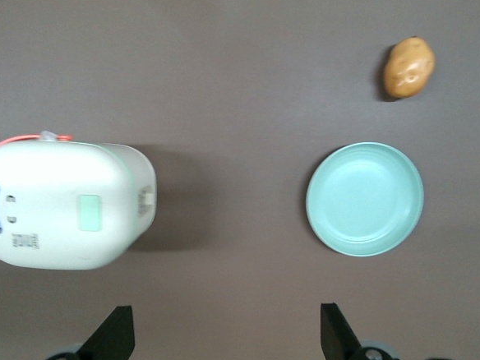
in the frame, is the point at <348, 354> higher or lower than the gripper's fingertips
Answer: lower
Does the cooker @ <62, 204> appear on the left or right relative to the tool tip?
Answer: left
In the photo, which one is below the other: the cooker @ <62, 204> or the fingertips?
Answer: the fingertips
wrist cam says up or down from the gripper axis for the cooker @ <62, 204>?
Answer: up
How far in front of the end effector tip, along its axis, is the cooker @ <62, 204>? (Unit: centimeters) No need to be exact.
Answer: ~22 centimeters
